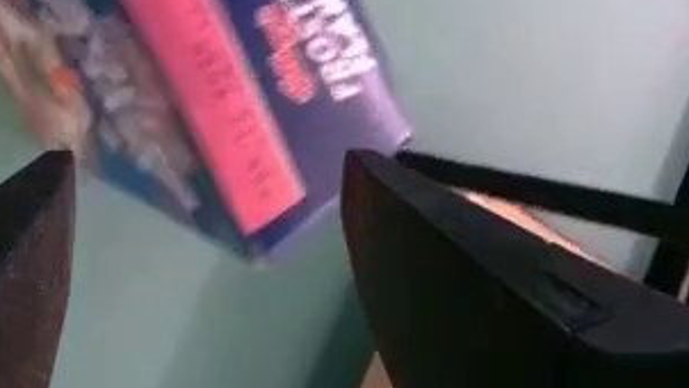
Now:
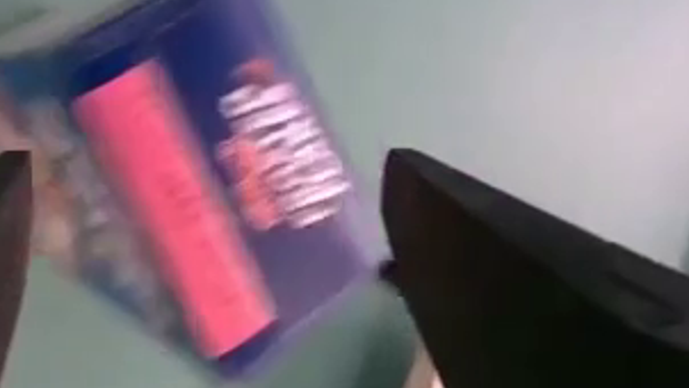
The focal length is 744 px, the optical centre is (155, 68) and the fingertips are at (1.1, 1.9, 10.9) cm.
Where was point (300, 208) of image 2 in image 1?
[337, 81]
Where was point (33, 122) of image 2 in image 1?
[45, 3]
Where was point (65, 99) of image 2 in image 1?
out of view
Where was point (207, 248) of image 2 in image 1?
[238, 124]
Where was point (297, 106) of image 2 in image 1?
out of view
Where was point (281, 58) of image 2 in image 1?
out of view
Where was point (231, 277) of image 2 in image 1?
[262, 153]
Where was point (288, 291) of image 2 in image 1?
[318, 169]
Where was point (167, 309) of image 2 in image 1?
[193, 190]
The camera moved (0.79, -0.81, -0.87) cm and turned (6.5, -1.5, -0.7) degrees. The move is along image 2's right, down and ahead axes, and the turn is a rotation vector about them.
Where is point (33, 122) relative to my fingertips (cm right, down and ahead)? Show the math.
Same point in image 1: (45, 3)
Lens distortion: small
Without the rotation = (45, 3) rotated by (-6.5, 1.5, 0.7) degrees = (65, 86)
Disparity in y = 86 − 122 = -36 px
Pixels from centre = 86 − 68 = 18 px
Depth = (focal length × move down − pixels from centre × move ahead) ÷ disparity = (744 × (-0.81) − 18 × (-0.87)) ÷ (-36) = (-602.64 − (-15.66)) ÷ (-36) = -586.98 ÷ (-36) = 16.3 cm
Right of the camera = (x − centre x) × depth ÷ focal length = (33 − 155) × 16.3 ÷ 744 = -2.7 cm
Down from the camera = (y − centre y) × depth ÷ focal length = (122 − 68) × 16.3 ÷ 744 = 1.2 cm
Offset = (right, down, depth) − fingertips = (-2.7, 1.2, 16.3) − (1.1, 1.9, 10.9) = (-3.8, -0.7, 5.4) cm
Between the fingers? no
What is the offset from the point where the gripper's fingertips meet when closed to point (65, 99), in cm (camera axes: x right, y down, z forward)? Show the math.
Same point in image 1: out of view, so can't triangulate
Depth by eye ≈ 13.0 cm
Right of the camera = (x − centre x) × depth ÷ focal length = (65 − 155) × 13.0 ÷ 744 = -1.6 cm
Down from the camera = (y − centre y) × depth ÷ focal length = (99 − 68) × 13.0 ÷ 744 = 0.5 cm
Offset = (right, down, depth) − fingertips = (-1.6, 0.5, 13.0) − (1.1, 1.9, 10.9) = (-2.7, -1.4, 2.1) cm
Between the fingers? no
